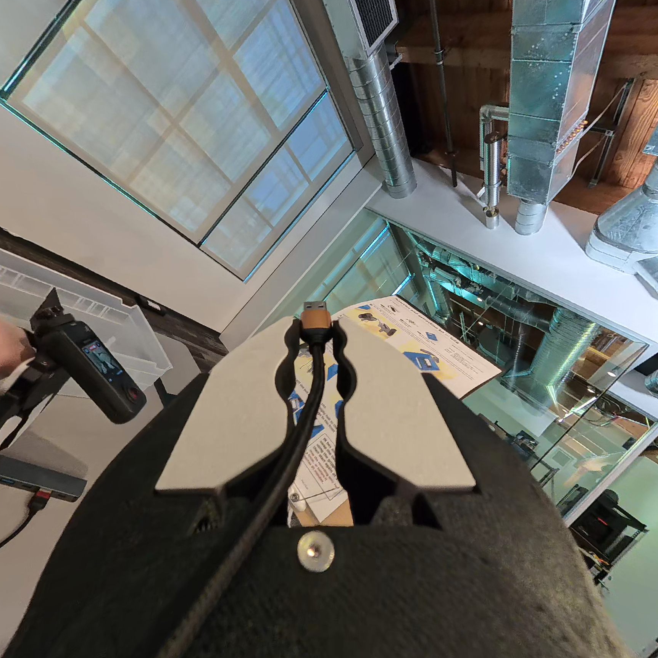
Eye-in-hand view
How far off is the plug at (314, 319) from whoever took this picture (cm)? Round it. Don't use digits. fourteen centimetres
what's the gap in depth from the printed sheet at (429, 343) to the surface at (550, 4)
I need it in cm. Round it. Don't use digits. eighty-one centimetres
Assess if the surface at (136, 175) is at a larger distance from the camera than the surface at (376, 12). yes
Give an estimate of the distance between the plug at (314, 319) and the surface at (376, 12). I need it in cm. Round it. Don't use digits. two hundred eighty-seven centimetres
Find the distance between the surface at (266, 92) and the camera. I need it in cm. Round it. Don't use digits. two hundred seventy-nine centimetres
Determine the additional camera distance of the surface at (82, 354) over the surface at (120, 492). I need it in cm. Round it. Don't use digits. twenty-three centimetres
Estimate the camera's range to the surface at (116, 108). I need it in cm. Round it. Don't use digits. two hundred twenty-one centimetres
